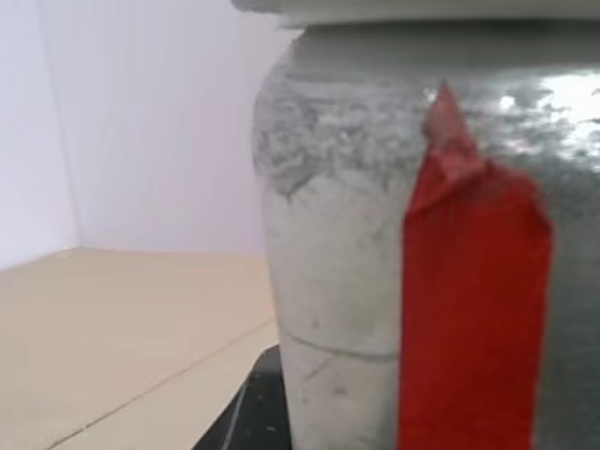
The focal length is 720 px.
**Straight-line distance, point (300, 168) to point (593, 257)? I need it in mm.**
25 mm

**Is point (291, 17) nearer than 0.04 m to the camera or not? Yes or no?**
no

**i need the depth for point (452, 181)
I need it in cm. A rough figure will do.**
6 cm

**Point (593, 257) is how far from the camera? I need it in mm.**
52 mm

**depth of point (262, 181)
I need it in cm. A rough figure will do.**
6 cm

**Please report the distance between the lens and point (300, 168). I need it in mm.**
61 mm

